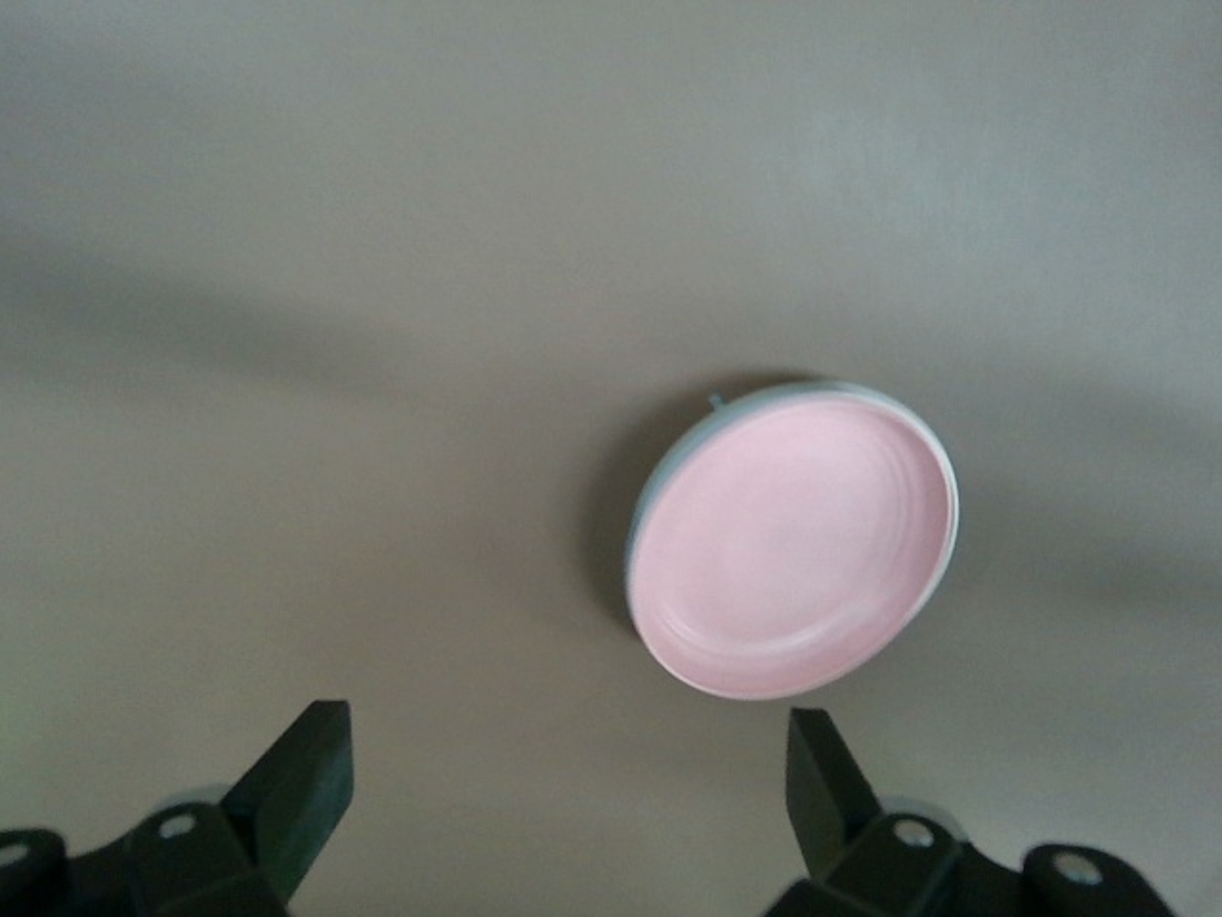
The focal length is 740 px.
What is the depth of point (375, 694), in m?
0.467
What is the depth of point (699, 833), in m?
0.549
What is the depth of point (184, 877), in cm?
9.3
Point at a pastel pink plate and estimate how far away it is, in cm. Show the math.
Location: (795, 526)
Edges: (656, 655), (920, 420)
Span in the image = sqrt((920 - 656)^2 + (655 - 420)^2) = 353 px
Real span: about 19.7 cm
Distance from the camera = focal length * real span / span in the image = 740 * 19.7 / 353 = 41.3 cm
